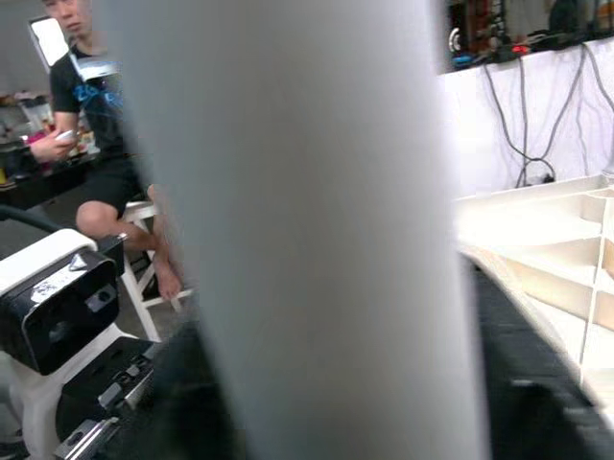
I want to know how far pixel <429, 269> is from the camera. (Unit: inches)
Looks like 2.4 in.
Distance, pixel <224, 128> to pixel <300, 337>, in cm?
About 3.3 cm apart.
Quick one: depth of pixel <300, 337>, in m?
Maybe 0.060 m.
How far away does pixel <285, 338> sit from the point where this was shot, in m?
Approximately 0.061 m.
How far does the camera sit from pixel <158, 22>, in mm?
Roughly 50 mm from the viewpoint.
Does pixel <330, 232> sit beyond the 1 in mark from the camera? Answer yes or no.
yes
